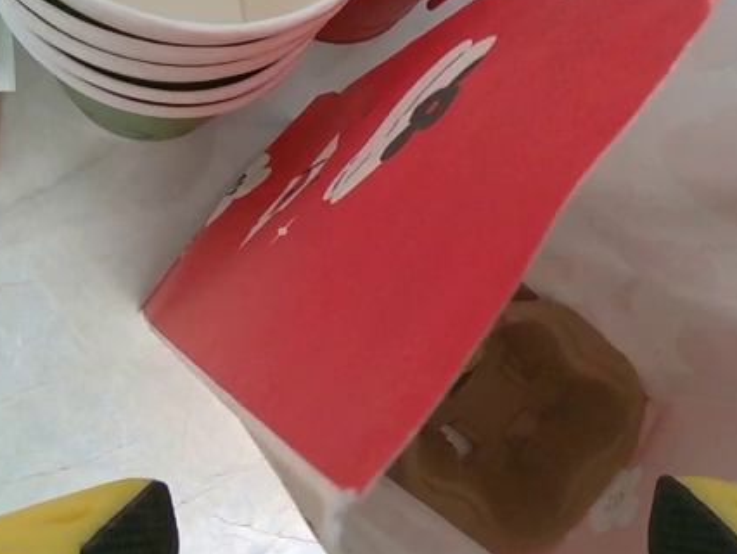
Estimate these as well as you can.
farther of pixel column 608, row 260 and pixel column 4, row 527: Pixel column 608, row 260.
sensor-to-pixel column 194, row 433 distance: 0.298 m.
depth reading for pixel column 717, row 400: 0.290 m.
